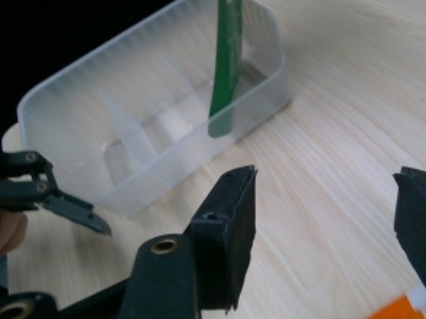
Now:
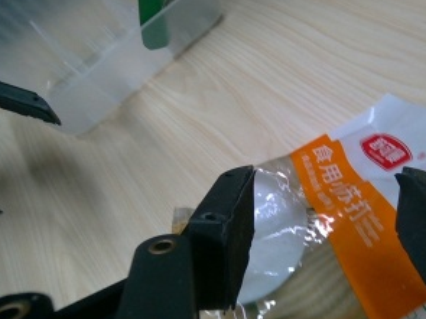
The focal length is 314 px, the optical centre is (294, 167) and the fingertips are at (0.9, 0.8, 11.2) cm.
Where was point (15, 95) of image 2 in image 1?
[71, 213]
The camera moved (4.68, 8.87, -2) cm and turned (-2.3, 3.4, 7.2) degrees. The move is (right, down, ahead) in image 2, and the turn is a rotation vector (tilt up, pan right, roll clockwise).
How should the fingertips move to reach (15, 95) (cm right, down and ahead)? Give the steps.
In image 1: (71, 213)
Lens distortion: small
Corrected for the turn = (71, 213) rotated by (2.3, -3.4, -7.2) degrees = (51, 232)
Parallax in y = 232 - 95 = 137 px
Pixels from centre = 232 - 167 = 65 px
Depth = (focal length * move down - pixels from centre * move ahead) / parallax = (314 * 8.87 - 65 * (-2)) / 137 = (2785.18 - (-130)) / 137 = 2915.18 / 137 = 21.3 cm
Right of the camera ≈ -19.1 cm
Down from the camera ≈ -4.9 cm
Offset = (right, down, depth) - fingertips = (-19.1, -4.9, 21.3) - (0.9, 0.8, 11.2) = (-20.0, -5.7, 10.1) cm
Between the fingers? no
